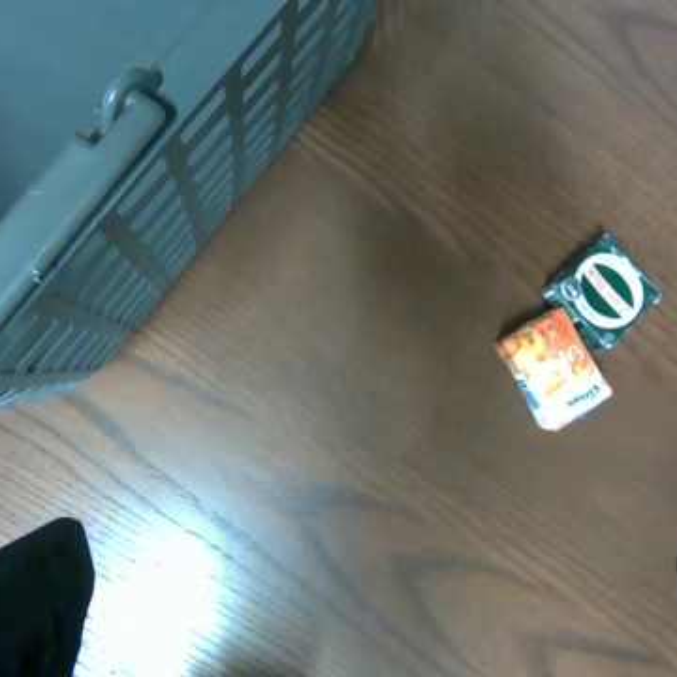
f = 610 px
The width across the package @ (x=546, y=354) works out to 2.1 inches.
